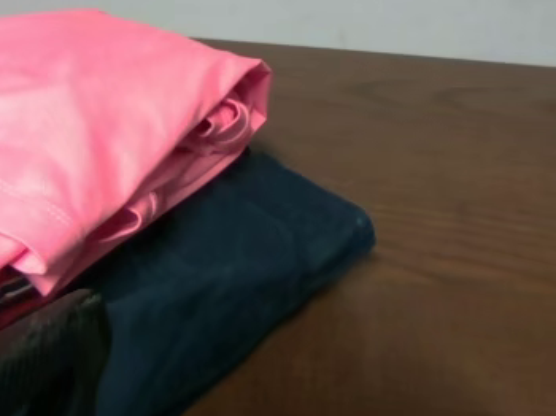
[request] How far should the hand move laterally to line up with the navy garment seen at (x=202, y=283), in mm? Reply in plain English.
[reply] To line the gripper up with the navy garment seen at (x=202, y=283), it needs to move 69mm to the left.
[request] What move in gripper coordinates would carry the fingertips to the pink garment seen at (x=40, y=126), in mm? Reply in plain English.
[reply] Using the gripper's own axes, the move from the fingertips to the pink garment seen at (x=40, y=126) is 137mm to the left, 23mm down and 130mm forward.
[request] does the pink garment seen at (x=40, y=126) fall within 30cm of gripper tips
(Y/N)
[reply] Y
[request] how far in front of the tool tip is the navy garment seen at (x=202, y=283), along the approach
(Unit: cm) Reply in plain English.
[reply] The fingertips would come level with the navy garment seen at (x=202, y=283) after a forward move of 10.9cm.
